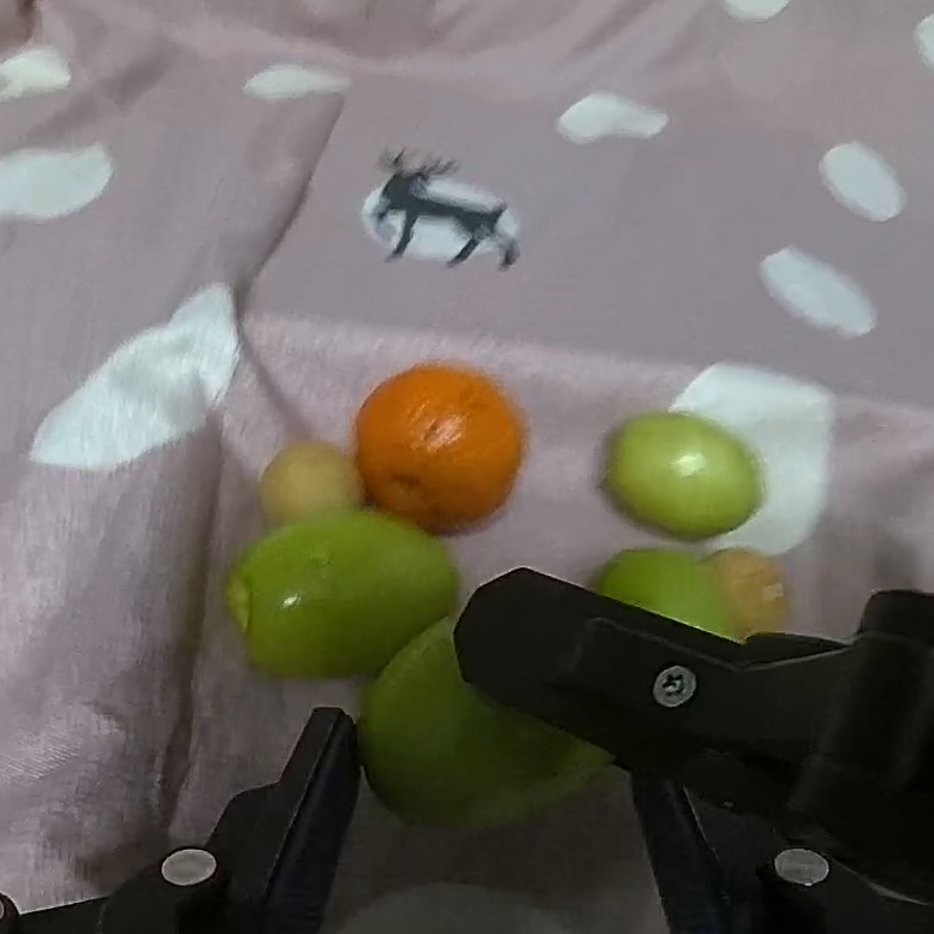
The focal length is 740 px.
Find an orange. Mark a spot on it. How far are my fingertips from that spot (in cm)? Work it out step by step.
Where the fingertips would meet: at (498, 727), depth ~ 13.1 cm
Orange: at (435, 442), depth ~ 17.4 cm
Forward = object depth - fingertip depth = 17.4 - 13.1 = 4.3 cm
Right of the fingertips ~ -1.5 cm
Down from the fingertips ~ -5.6 cm
Distance = sqrt(forward**2 + right**2 + down**2) = sqrt(4.3**2 + (-1.5)**2 + (-5.6)**2) = 7.2 cm
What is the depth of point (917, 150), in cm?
45.7
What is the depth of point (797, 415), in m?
0.230
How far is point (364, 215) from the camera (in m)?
0.289
